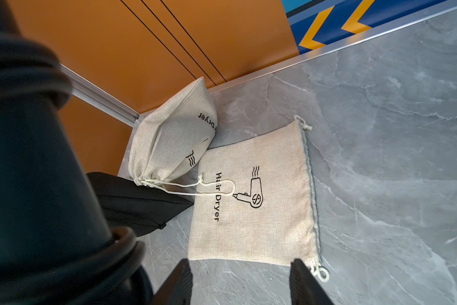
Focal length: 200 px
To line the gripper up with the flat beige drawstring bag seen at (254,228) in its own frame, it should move 2.3 cm right and 16.7 cm down.
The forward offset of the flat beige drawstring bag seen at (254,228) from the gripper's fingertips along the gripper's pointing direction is 19.0 cm.
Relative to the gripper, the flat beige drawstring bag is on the right.
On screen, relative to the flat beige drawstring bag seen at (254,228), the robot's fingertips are lower.
